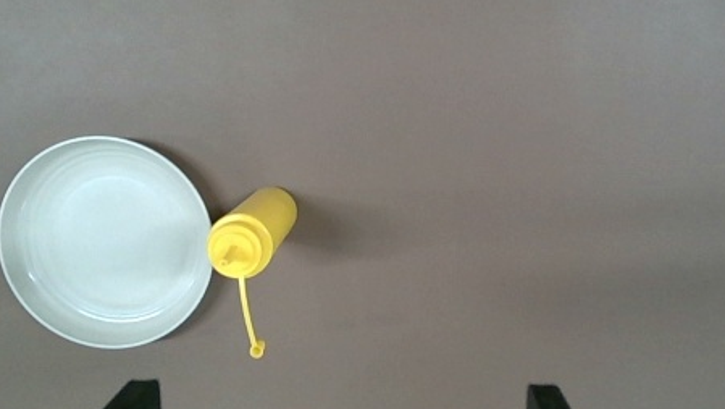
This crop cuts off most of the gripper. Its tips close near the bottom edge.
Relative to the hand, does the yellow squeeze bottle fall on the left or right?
left
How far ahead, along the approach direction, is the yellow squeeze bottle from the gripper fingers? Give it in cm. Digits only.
27.1
